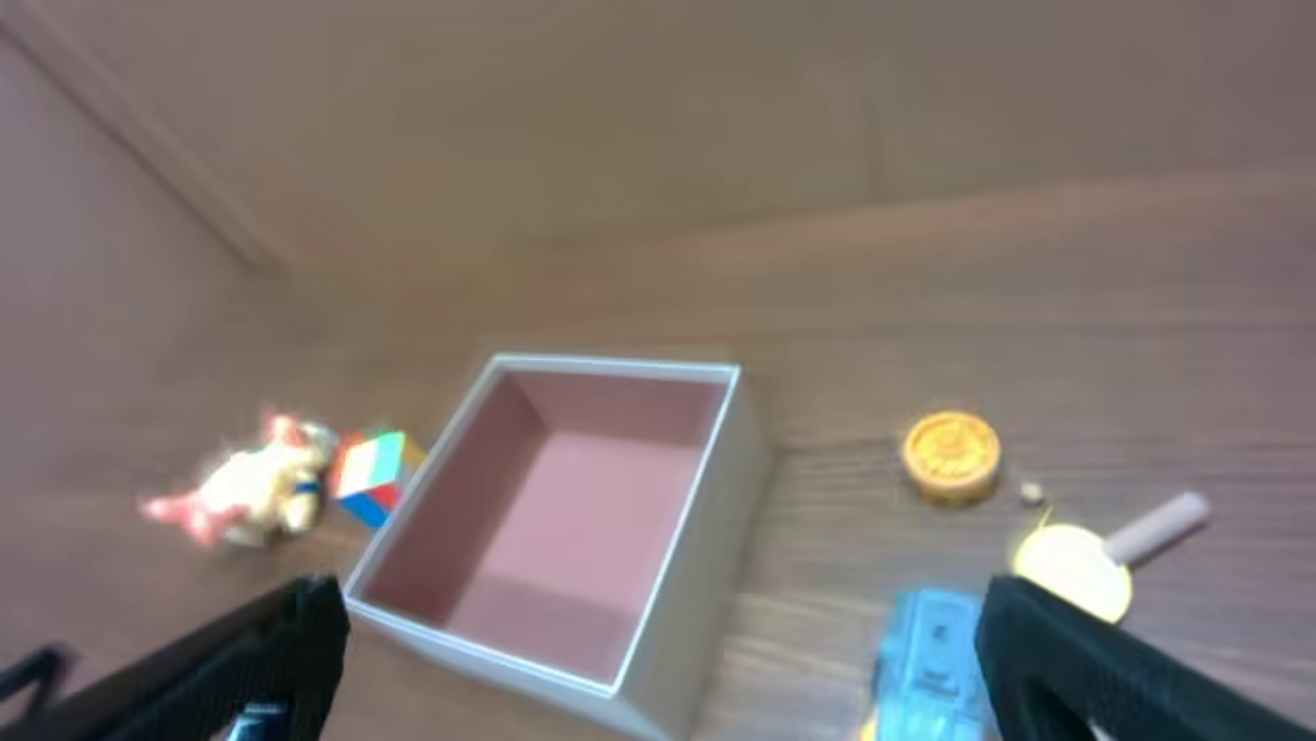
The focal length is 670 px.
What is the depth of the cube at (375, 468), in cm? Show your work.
Real size ≈ 7.1 cm
Edge pixels: (350, 511), (398, 430)
Apparent size = √((398 − 350)² + (511 − 430)²) = 94 px
Depth = focal length × real size / apparent size = 670 × 7.1 / 94 = 50.6 cm
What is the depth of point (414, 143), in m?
0.69
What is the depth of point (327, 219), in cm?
83.2
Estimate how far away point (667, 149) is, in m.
0.62
